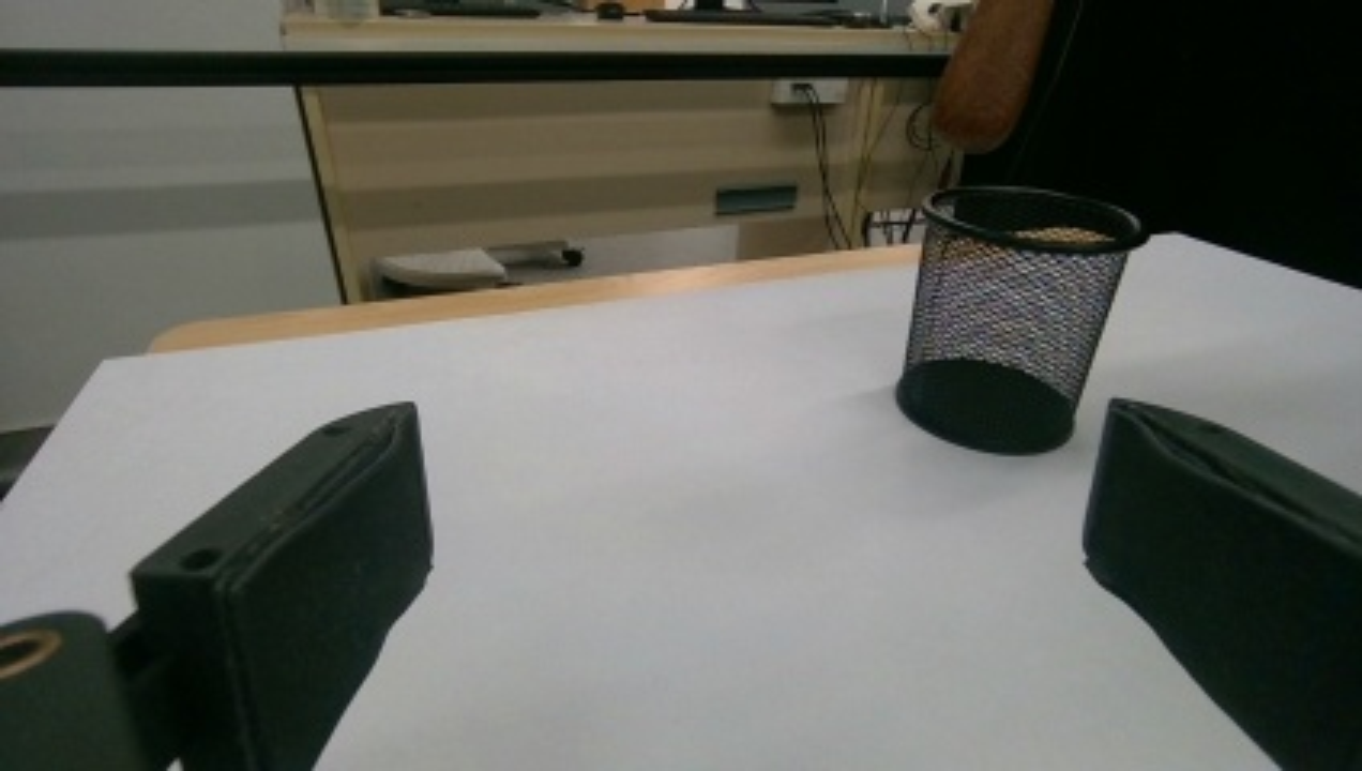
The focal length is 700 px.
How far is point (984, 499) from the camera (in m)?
0.280
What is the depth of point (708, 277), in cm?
54.8
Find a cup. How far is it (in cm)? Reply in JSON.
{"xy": [1029, 248], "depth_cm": 26.5}
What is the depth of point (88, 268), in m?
1.157
